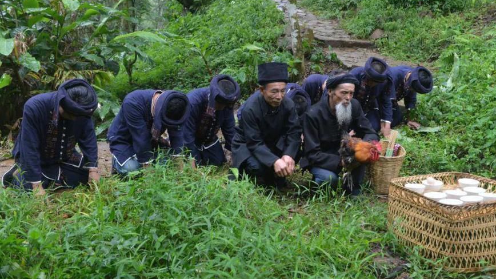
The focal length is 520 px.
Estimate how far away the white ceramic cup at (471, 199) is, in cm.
364.6
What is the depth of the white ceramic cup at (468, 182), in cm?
406.6
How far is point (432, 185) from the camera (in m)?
3.916
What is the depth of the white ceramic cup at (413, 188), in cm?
384.0
